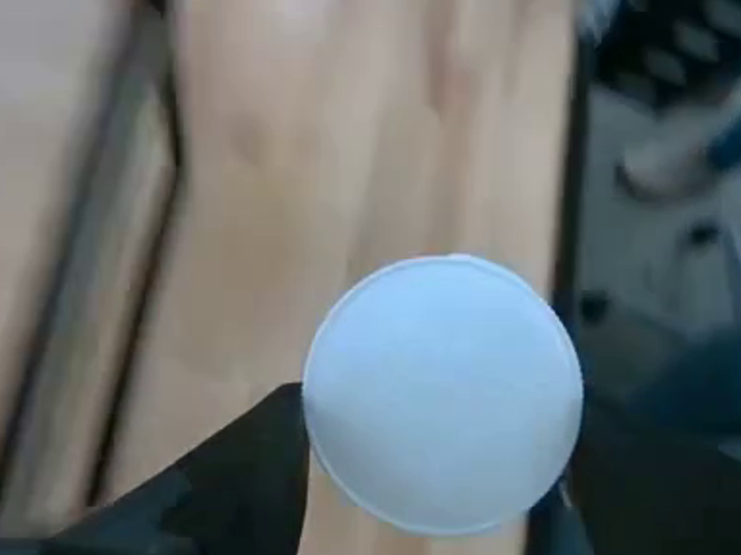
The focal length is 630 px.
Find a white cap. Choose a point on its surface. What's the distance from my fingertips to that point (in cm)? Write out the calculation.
Where the fingertips would meet: at (440, 413), depth ≈ 11.0 cm
White cap: at (444, 381), depth ≈ 9.9 cm
Ahead = object depth - fingertip depth = 9.9 - 11.0 = -1.1 cm
Right of the fingertips ≈ 0.0 cm
Down from the fingertips ≈ -0.7 cm
Straight-line distance = √(ahead² + right² + down²) = √((-1.1)² + 0.0² + (-0.7)²) = 1.3 cm
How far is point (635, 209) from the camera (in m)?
1.404
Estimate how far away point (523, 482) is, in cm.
9.7
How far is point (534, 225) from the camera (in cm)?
44.1
